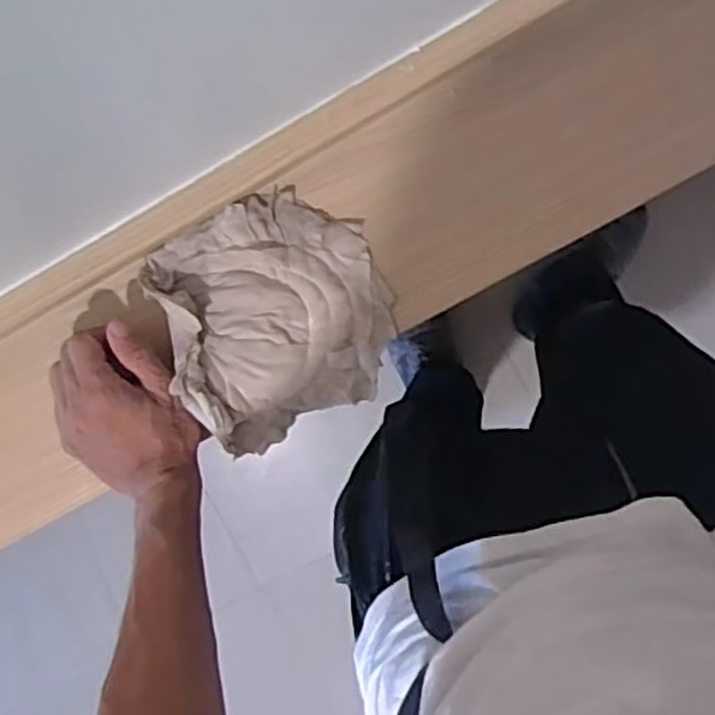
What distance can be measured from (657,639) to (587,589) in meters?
0.062

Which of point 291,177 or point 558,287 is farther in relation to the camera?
point 558,287

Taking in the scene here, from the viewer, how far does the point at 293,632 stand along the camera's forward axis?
57.43 inches

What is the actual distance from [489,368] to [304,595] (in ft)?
1.837

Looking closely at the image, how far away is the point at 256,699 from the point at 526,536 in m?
1.060

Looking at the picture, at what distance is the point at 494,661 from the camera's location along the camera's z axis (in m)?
0.408

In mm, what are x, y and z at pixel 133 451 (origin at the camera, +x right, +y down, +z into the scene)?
(-153, 64, 514)

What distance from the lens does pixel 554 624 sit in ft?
1.343

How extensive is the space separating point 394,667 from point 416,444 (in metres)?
0.250

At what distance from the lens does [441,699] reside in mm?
423

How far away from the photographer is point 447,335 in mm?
1247

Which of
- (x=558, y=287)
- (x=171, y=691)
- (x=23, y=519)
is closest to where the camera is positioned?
(x=171, y=691)

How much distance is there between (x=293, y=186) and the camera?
20.97 inches

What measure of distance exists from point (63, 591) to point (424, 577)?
138.7 centimetres

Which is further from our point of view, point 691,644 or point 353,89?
point 353,89

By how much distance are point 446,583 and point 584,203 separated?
0.282m

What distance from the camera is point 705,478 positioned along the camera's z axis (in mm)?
560

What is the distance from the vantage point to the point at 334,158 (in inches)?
21.01

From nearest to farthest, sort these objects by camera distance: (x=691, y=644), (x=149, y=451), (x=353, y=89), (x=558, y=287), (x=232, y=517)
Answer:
(x=691, y=644), (x=353, y=89), (x=149, y=451), (x=558, y=287), (x=232, y=517)

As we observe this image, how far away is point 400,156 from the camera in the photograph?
0.539 meters

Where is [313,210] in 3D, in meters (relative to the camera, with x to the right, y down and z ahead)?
(-0.032, -0.104, 0.537)

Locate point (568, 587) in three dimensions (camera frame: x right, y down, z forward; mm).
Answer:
(114, 125, 443)

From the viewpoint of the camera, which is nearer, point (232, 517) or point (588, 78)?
point (588, 78)
